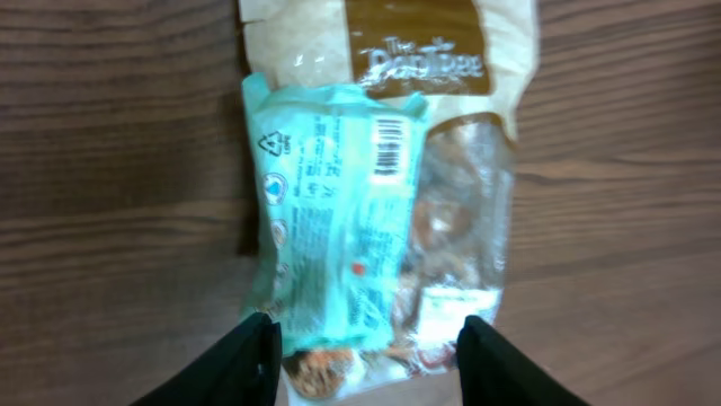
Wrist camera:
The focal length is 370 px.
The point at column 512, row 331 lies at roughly 26.3 centimetres from the camera.
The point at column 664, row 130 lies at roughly 24.7 centimetres from the camera.
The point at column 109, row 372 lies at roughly 20.1 centimetres from the camera.
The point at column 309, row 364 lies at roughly 18.2 centimetres from the camera.
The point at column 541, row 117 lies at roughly 22.2 centimetres from the camera.
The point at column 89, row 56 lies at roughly 16.0 centimetres from the camera.
